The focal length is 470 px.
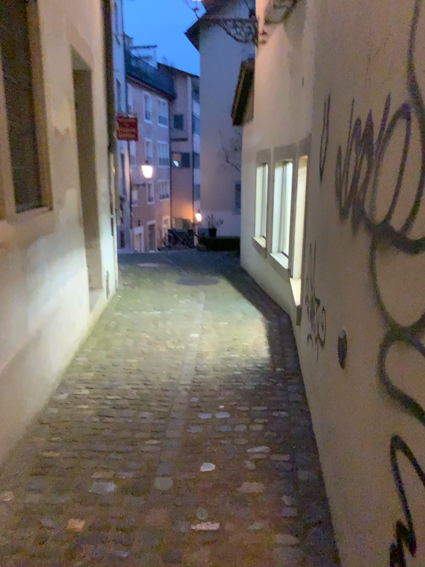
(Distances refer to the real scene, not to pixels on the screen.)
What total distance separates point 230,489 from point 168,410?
866 mm

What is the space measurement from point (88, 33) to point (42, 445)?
394 cm

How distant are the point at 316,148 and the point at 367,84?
142 cm

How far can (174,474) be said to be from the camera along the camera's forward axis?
2.10 meters

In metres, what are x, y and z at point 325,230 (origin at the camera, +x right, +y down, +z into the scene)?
(0.55, -0.23, 2.26)

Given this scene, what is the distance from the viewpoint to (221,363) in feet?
11.6

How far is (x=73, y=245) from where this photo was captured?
3.82 meters

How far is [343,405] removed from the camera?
5.29 ft

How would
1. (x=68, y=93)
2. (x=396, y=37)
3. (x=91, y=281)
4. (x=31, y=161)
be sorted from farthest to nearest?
(x=91, y=281) → (x=68, y=93) → (x=31, y=161) → (x=396, y=37)

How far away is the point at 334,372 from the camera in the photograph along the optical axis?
1.84 m

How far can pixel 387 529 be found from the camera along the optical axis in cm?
103

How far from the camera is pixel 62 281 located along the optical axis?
11.0 feet

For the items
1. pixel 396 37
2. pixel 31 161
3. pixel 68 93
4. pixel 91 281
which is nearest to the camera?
pixel 396 37

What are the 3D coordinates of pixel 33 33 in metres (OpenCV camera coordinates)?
(-1.04, -1.42, 2.73)

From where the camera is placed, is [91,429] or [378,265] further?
[91,429]

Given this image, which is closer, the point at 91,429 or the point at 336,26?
the point at 336,26

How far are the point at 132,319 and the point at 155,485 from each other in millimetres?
2844

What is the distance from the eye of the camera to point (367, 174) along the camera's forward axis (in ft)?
4.46

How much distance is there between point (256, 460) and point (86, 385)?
1.38m

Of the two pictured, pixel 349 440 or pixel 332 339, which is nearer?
pixel 349 440

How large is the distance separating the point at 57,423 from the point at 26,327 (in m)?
0.56

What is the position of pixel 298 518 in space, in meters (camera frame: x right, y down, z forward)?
(0.33, 0.92, 1.79)

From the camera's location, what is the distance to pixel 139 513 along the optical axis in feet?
5.99
